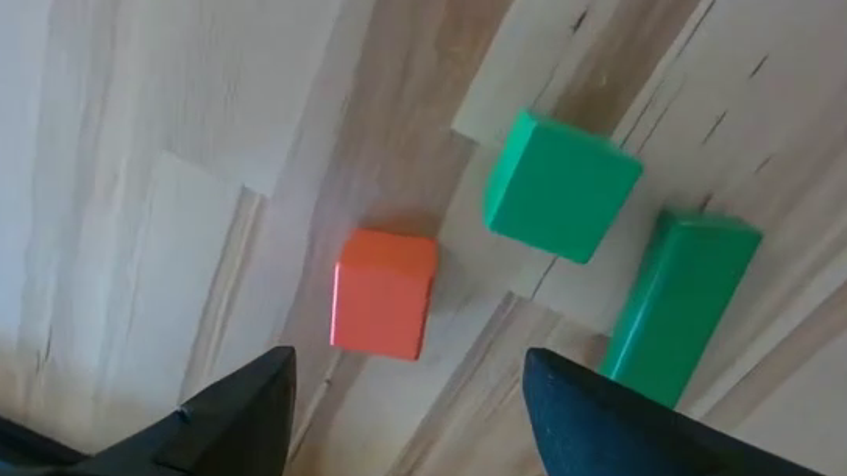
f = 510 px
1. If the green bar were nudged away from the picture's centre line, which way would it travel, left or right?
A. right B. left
A
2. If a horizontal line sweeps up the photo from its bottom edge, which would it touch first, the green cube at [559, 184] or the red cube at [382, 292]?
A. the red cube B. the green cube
A
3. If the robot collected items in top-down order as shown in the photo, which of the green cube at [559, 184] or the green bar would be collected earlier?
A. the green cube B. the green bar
A
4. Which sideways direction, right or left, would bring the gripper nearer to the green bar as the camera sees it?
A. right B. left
A
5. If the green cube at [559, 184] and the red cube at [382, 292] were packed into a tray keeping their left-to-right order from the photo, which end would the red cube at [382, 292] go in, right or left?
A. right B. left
B
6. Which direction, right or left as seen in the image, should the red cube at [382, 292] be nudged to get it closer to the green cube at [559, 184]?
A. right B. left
A
